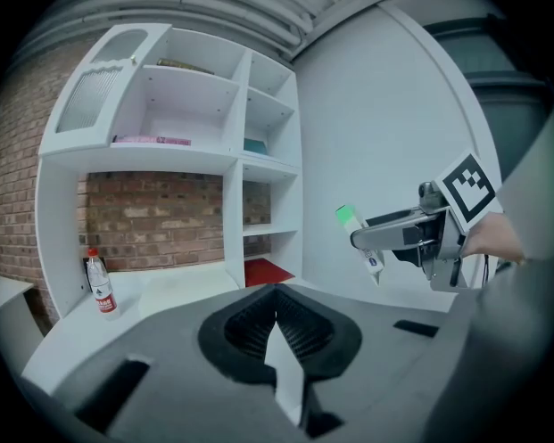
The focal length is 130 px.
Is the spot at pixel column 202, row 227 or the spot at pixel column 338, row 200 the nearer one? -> Looks like the spot at pixel column 202, row 227.
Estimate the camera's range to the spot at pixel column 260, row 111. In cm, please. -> 55.8 cm from the camera.
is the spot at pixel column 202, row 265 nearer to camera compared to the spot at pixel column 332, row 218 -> Yes.
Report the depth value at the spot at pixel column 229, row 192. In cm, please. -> Roughly 49.9 cm.
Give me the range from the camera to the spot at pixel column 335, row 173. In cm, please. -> Roughly 79.7 cm.
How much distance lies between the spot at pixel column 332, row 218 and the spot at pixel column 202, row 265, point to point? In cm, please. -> My estimate is 79.7 cm.
